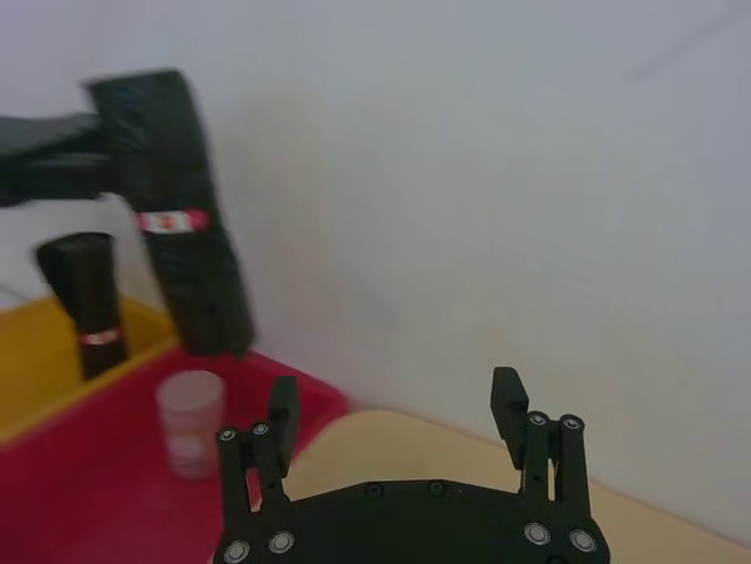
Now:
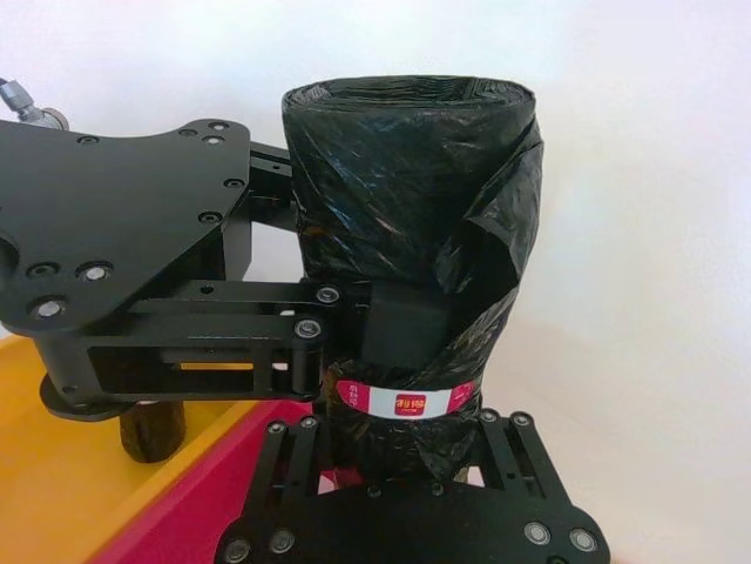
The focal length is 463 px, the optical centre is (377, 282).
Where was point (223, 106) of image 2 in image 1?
hidden
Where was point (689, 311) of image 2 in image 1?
[406, 211]
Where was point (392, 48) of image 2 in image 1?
[228, 81]
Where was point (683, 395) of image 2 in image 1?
[423, 270]
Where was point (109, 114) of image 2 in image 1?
hidden
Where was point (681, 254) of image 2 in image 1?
[390, 175]
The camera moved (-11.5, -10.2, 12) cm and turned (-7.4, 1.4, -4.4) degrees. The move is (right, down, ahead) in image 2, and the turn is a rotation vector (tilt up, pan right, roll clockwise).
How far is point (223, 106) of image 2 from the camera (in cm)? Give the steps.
In image 1: hidden, so can't triangulate
Depth by eye: about 27.0 cm
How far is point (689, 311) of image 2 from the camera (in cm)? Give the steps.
In image 1: (406, 211)
Lens distortion: small
Without the rotation = (406, 211) rotated by (7.4, -1.4, 4.4) degrees = (403, 151)
Parallax in x = 403 - 689 = -286 px
Pixels from centre = 403 - 377 = 26 px
Depth = (focal length * move right - pixels from centre * move ahead) / parallax = (463 * (-11.5) - 26 * 12) / (-286) = (-5324.5 - 312) / (-286) = -5636.5 / (-286) = 19.7 cm
